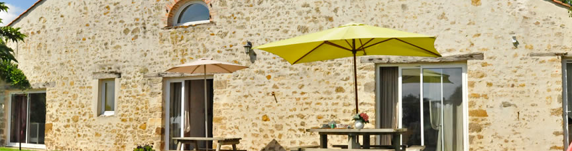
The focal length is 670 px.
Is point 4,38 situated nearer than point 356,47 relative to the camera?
No

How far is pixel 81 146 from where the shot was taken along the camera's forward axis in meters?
12.9

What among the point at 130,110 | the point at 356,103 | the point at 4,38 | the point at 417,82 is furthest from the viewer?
the point at 4,38

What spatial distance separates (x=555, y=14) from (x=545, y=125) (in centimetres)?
164

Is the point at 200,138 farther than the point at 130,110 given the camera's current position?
No

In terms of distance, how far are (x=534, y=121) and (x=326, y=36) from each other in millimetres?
3927

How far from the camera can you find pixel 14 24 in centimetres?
1402

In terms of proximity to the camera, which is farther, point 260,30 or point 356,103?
point 260,30

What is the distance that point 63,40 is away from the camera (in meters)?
13.3

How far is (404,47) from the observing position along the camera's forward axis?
8.66 metres

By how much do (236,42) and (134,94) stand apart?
2280 mm

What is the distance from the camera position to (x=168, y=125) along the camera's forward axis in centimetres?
1209

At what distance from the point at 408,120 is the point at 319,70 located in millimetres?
1624

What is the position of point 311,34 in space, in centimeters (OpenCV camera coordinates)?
(33, -51, 846)

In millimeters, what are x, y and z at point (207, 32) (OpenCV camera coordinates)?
(-1378, -752, 11686)

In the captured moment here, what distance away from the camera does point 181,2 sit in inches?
477

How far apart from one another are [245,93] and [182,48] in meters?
1.49

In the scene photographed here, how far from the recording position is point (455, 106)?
10253mm

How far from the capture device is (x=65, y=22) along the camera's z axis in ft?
43.6

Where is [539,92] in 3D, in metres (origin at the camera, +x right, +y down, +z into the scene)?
(3.77, 0.25, 9.83)

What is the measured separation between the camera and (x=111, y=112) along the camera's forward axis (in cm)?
1269

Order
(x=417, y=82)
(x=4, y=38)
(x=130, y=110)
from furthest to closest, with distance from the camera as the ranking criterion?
1. (x=4, y=38)
2. (x=130, y=110)
3. (x=417, y=82)

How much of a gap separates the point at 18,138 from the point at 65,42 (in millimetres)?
2692
